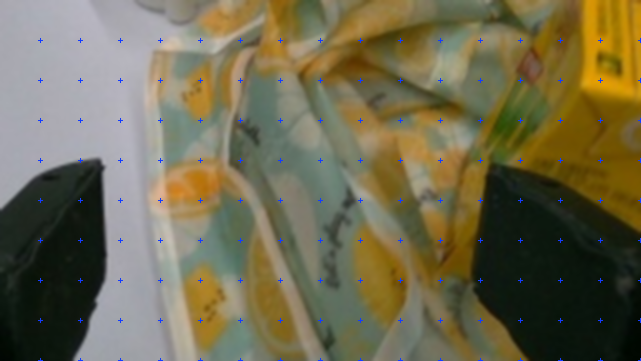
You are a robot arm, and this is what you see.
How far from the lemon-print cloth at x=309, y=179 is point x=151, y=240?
About 7.7 cm.
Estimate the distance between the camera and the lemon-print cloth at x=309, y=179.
About 17.5 cm.
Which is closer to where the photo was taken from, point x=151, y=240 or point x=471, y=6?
Point x=151, y=240.
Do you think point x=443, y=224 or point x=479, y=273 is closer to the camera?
Point x=479, y=273.
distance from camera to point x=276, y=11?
About 21.4 cm.
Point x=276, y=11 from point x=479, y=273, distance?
About 14.6 cm.
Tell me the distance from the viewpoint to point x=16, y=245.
About 6.4 cm.
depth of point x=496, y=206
About 9.9 cm.
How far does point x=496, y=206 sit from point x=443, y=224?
About 14.2 cm.
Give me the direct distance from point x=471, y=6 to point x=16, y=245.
About 24.7 cm.
